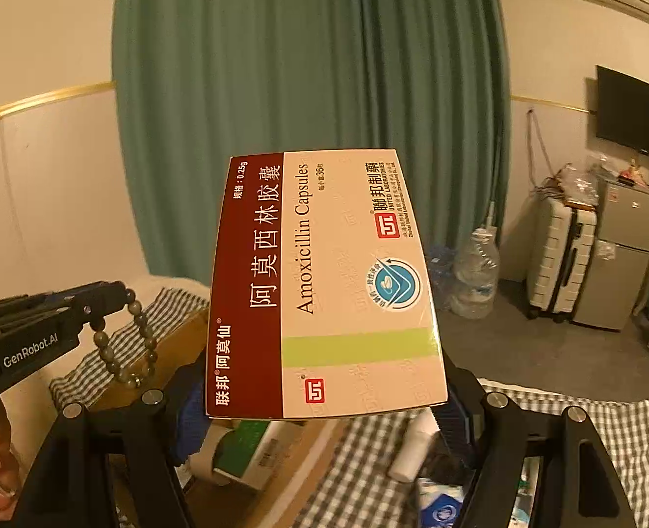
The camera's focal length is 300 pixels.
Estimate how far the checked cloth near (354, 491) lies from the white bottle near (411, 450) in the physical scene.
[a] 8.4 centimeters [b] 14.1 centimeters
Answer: a
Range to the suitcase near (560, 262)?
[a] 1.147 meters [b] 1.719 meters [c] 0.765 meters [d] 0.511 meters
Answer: a
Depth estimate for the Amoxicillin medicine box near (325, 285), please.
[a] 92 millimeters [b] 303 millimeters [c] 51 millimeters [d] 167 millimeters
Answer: a
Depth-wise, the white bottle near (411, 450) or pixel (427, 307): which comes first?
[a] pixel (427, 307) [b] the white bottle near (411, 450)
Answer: a
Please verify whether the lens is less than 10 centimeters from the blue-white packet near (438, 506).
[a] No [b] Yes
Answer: a
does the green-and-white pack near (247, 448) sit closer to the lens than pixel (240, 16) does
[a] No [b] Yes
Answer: b
